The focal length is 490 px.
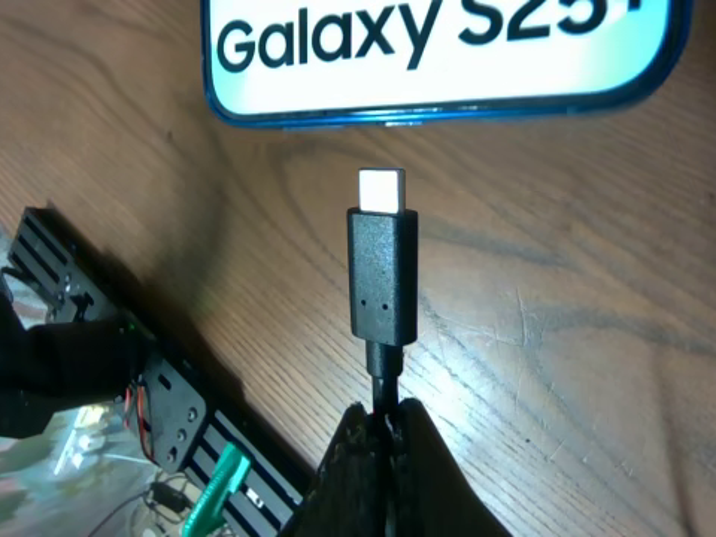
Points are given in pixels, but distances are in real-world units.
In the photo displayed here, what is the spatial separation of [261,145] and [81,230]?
22.1cm

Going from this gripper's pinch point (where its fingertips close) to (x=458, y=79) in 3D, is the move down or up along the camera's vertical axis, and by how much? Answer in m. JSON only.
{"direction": "up", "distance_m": 0.061}

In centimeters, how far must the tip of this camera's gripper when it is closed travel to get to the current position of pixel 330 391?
22.8

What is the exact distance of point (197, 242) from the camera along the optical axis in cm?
38.3

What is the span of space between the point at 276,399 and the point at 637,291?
0.235 meters

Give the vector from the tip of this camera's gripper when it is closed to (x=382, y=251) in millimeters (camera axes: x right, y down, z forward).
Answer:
(2, -37, -8)

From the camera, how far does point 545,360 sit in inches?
9.97

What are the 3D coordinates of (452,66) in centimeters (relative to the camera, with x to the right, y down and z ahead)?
(1.3, -2.8, 6.6)

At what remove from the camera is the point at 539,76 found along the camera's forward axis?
0.062 m

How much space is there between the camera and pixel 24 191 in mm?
508

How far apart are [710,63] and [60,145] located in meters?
0.527

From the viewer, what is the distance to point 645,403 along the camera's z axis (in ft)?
0.754

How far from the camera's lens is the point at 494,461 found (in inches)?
10.38

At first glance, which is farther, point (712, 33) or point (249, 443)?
point (249, 443)

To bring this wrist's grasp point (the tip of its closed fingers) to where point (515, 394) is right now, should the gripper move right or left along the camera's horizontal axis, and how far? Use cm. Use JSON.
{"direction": "right", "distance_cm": 8.3}

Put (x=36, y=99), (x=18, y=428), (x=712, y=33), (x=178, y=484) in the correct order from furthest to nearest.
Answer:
(x=36, y=99), (x=178, y=484), (x=18, y=428), (x=712, y=33)

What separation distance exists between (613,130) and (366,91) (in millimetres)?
217

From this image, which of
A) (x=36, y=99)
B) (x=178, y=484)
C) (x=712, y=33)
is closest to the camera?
(x=712, y=33)

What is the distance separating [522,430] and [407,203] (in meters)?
0.145

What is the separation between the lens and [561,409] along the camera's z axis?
24.8cm

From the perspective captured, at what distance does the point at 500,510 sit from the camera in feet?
0.857

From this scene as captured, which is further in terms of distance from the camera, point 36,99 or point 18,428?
point 36,99

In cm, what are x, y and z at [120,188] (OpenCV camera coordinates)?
(-21.0, -7.1, 43.2)

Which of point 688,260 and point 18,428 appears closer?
point 688,260

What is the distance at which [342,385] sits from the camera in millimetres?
313

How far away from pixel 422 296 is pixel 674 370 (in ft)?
0.436

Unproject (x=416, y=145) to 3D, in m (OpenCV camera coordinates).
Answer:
(0.036, -0.075, 0.295)
